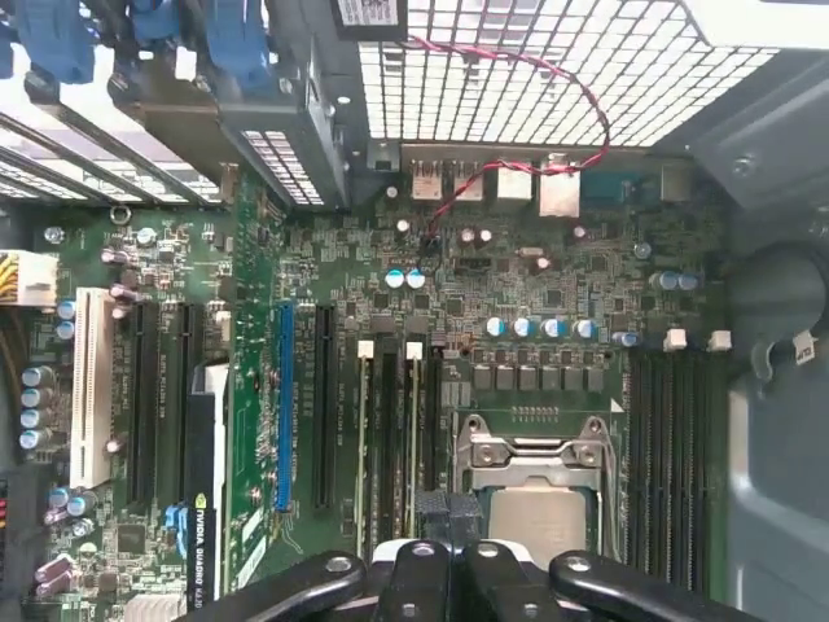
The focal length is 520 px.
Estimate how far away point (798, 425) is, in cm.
20.2
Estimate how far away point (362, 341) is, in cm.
21.5
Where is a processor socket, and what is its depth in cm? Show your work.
Location: (539, 498)
Edge pixels: (463, 491), (614, 491)
Size in pixels = 614 - 463 = 151 px
Physical size: about 6.9 cm
Distance = focal length * physical size / size in pixels = 520 * 6.9 / 151 = 23.8 cm
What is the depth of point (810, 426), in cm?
19.7
